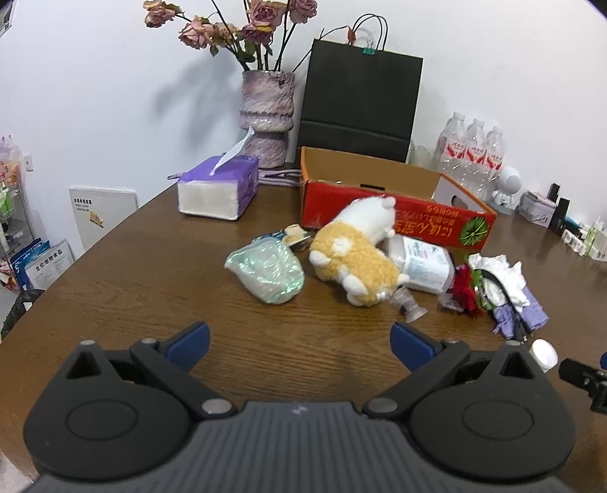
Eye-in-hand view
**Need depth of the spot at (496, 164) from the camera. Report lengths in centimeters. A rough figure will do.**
Roughly 61 cm.

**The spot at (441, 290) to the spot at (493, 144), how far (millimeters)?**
Best guess: 577 mm.

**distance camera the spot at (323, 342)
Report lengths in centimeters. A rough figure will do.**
Estimated at 25 cm.

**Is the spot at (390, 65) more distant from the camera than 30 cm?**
yes

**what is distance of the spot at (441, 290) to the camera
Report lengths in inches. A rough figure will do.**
I'd say 12 in.

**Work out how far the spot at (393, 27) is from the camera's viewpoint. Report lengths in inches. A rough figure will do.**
About 21 in from the camera.

